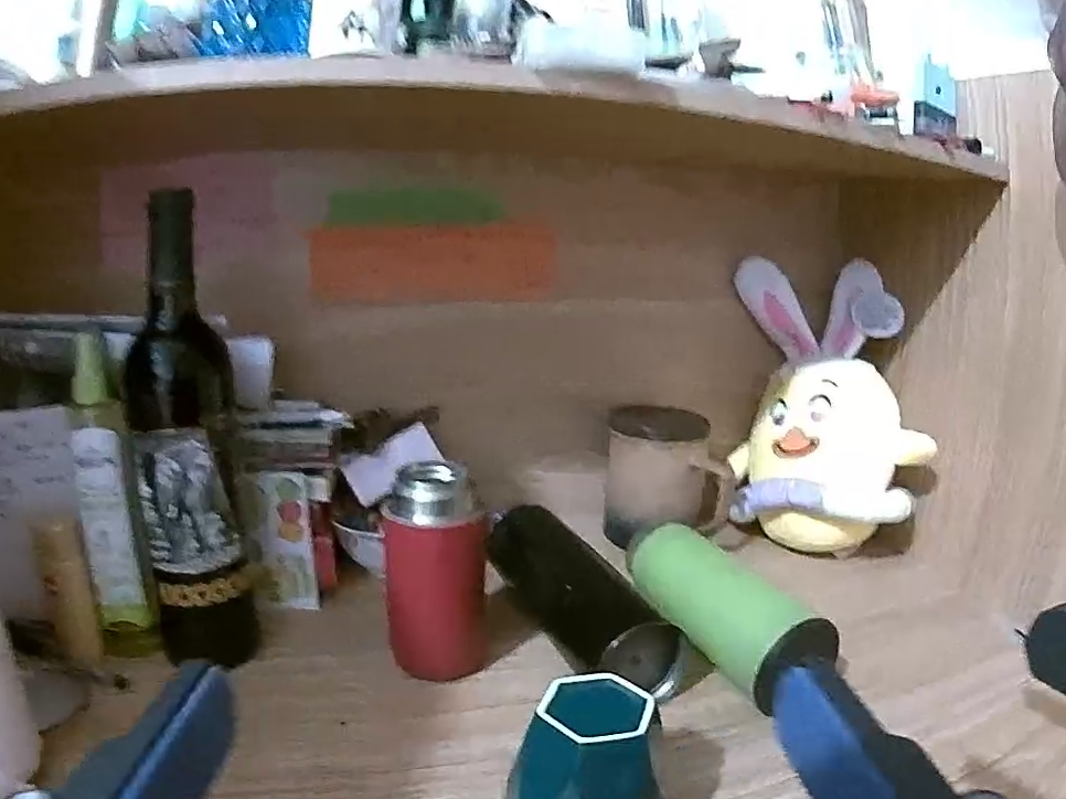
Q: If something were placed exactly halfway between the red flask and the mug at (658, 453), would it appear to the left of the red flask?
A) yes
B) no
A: B)
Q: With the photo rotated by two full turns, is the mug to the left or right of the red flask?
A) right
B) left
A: A)
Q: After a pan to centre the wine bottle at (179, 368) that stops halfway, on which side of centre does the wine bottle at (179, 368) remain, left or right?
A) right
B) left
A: B)
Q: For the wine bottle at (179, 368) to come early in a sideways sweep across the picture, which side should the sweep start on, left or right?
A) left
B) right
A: A)
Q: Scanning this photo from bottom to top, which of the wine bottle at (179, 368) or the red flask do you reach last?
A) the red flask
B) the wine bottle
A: B)
